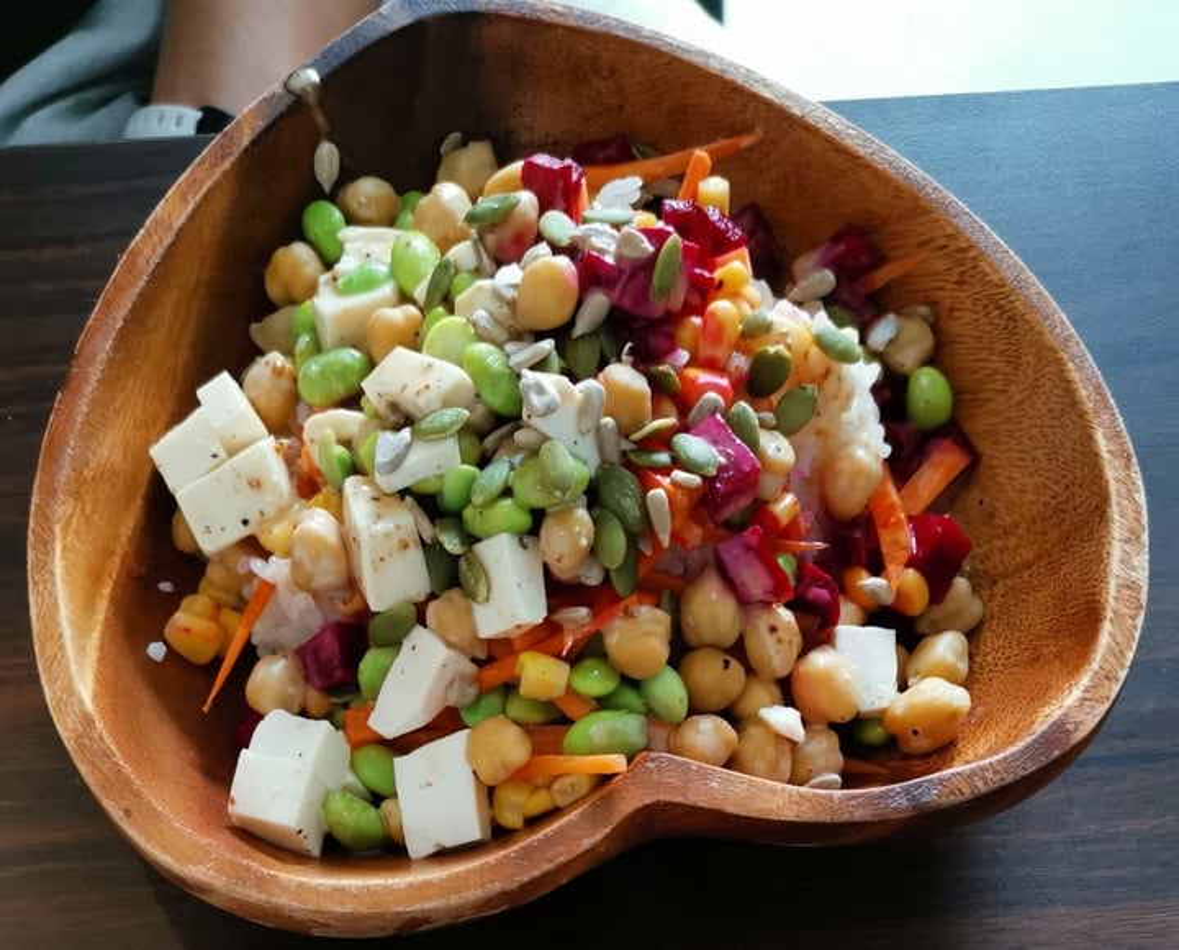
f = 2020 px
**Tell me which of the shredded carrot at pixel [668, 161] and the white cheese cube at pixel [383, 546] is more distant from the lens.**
the shredded carrot

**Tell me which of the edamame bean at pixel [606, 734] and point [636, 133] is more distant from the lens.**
point [636, 133]

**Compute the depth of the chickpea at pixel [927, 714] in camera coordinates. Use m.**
0.317 m

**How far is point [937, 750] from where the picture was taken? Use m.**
0.321 m

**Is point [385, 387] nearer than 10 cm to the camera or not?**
no

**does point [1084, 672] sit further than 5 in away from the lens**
yes

